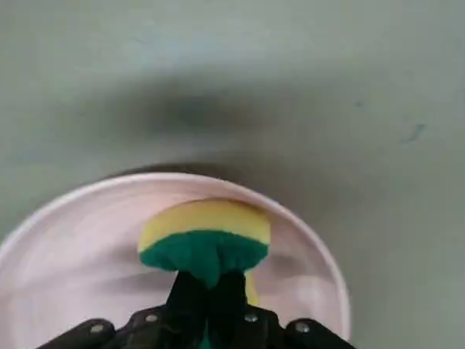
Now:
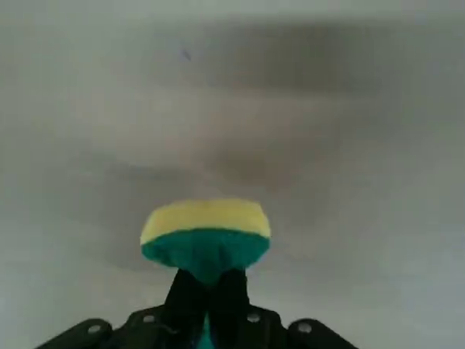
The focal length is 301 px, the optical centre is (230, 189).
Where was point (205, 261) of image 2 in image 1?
moved
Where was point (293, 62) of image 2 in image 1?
out of view
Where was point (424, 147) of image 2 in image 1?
out of view
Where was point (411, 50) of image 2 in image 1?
out of view
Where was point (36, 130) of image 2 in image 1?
[419, 347]
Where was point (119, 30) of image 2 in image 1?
out of view
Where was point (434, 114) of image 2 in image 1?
out of view
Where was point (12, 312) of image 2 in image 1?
out of view
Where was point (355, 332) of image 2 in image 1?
out of view
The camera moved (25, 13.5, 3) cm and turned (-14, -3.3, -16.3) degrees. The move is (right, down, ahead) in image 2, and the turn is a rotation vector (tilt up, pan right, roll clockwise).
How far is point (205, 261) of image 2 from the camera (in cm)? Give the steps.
Match in image 1: it moved, so can't triangulate
Depth by eye ≈ 14.0 cm
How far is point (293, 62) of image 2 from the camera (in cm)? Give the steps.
Match in image 1: out of view, so can't triangulate
Depth by eye ≈ 16.3 cm
